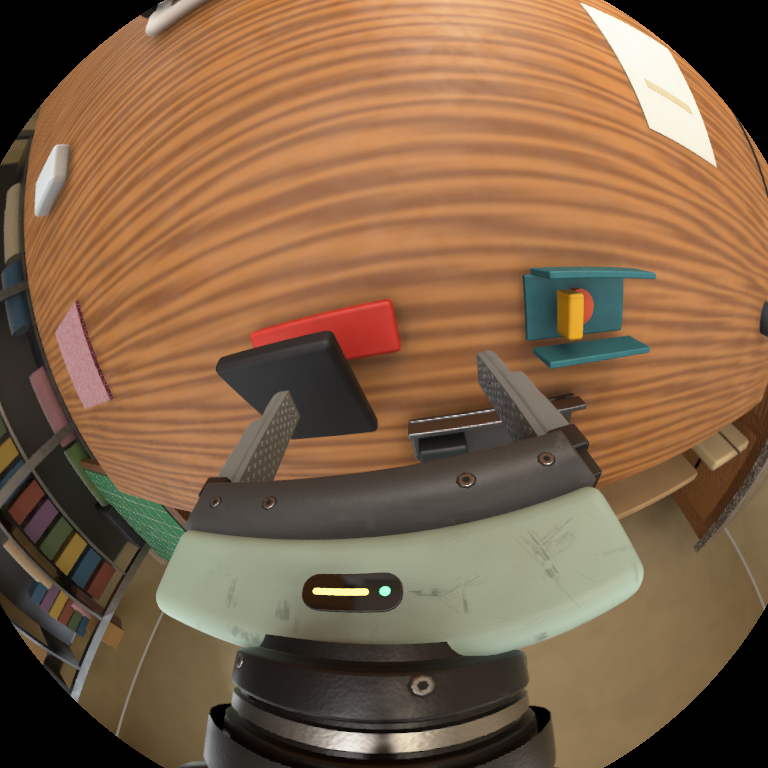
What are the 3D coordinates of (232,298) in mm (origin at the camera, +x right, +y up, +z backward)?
(-196, 111, -295)

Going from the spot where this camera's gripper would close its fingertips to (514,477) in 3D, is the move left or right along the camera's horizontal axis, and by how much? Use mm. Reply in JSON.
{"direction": "right", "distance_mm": 30}

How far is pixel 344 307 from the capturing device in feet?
0.938

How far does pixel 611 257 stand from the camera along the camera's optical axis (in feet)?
0.739

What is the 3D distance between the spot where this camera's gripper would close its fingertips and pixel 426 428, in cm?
17.9

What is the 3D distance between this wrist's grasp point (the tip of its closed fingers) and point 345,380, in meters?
0.060

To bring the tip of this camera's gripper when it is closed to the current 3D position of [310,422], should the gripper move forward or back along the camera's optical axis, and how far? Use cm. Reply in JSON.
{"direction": "forward", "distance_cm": 10.7}

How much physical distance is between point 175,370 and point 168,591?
44.2 centimetres

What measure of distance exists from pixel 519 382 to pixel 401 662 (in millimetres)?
108

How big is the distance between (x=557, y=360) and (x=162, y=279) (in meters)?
0.530

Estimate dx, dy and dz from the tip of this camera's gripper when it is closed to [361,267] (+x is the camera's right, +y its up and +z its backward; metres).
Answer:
(-0.024, 0.128, -0.118)

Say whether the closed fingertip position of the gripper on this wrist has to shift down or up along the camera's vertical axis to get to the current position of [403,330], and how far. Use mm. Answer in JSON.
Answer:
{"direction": "up", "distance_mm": 63}

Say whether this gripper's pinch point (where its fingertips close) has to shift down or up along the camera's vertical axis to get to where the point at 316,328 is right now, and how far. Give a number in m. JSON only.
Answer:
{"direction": "up", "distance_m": 0.063}

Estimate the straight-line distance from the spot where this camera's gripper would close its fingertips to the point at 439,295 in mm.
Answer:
171

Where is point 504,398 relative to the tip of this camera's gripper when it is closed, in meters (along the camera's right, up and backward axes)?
(0.053, -0.005, 0.045)

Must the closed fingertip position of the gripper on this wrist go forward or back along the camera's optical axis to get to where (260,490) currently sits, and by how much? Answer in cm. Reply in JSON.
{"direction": "back", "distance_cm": 8.7}

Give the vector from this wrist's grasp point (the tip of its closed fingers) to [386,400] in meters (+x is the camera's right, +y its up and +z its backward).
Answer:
(0.004, -0.020, -0.191)

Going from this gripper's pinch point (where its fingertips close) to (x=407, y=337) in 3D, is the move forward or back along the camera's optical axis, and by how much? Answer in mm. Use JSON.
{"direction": "forward", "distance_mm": 151}

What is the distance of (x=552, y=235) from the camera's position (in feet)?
0.754

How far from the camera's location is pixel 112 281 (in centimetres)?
28.1
